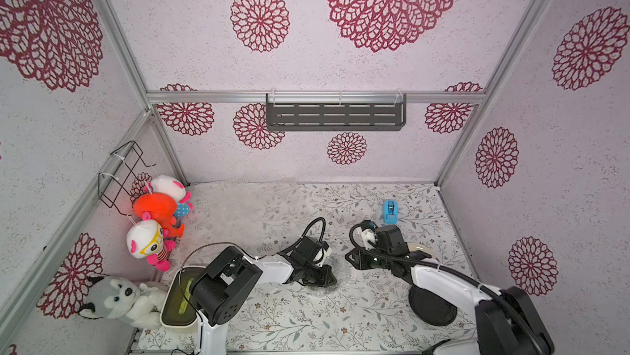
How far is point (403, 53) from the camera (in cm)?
85.7
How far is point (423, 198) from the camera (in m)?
1.194
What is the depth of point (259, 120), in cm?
103.6
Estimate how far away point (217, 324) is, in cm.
50.2
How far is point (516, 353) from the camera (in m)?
0.433
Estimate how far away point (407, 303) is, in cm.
88.5
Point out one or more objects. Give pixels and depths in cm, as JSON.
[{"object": "grey husky plush toy", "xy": [140, 305], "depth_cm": 77.2}, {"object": "red orange plush toy", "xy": [158, 207], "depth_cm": 89.8}, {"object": "black plate", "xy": [429, 314], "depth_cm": 84.2}, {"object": "white plush doll yellow glasses", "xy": [145, 239], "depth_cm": 81.4}, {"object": "white pink plush toy", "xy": [170, 186], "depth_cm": 96.1}]
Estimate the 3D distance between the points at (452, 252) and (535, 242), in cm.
26.5
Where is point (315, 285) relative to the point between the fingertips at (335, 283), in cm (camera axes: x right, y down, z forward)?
-7.0, -1.4, -7.7
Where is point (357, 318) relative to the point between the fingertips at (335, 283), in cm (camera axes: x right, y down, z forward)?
6.4, 9.7, -6.0
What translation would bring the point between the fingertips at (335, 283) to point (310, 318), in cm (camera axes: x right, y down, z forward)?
-8.5, 9.5, -6.1
